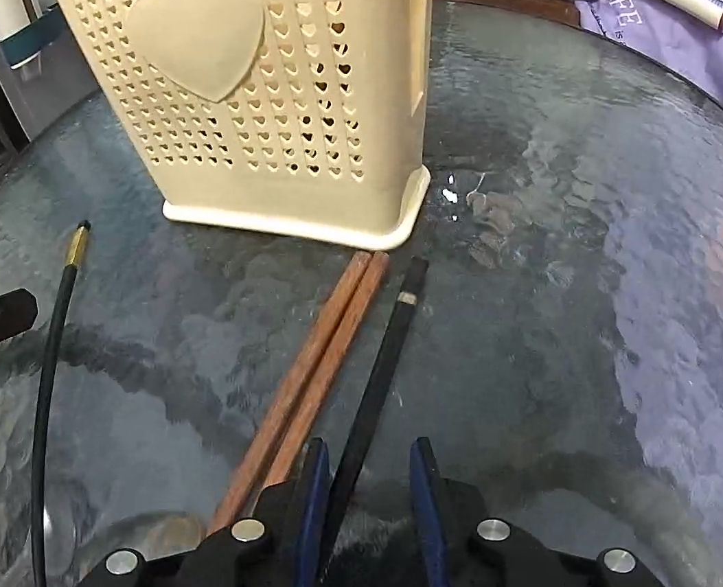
From the camera, how far is the spot at column 573, row 193? Tell me briefly.
20 cm from the camera.
Taking depth into account, what's the distance between the spot at column 370, row 387 and the perforated holder at pixel column 265, row 104? Tell me briefly.
It's about 11 cm.
The perforated holder at pixel column 265, row 104 and the spot at column 147, row 582: which one is nearer to the camera? Tell me briefly.
The spot at column 147, row 582, it seems.
What is the depth value of the cream holder at pixel column 265, row 70? Tell me briefly.
The cream holder at pixel column 265, row 70 sits about 12 cm away.
